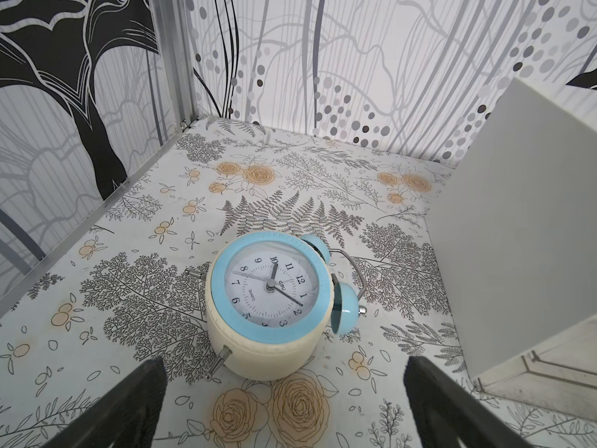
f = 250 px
What is the depth value of the spot at (556,109) in cm? Roughly is fine. Tell me briefly.
Answer:
Estimated at 18 centimeters.
Report the depth value at the spot at (564,357). In cm, please. Roughly is fine. Answer in a sentence.
Answer:
I'd estimate 15 centimeters.
Hey, which is nearer the camera, the spot at (4,90) or the spot at (259,303)? Tell me briefly.
Answer:
Going with the spot at (259,303).
Estimate the distance from the camera to the spot at (72,92). In cm, please. Roughly is fine. Tell me briefly.
Answer:
Roughly 25 centimeters.
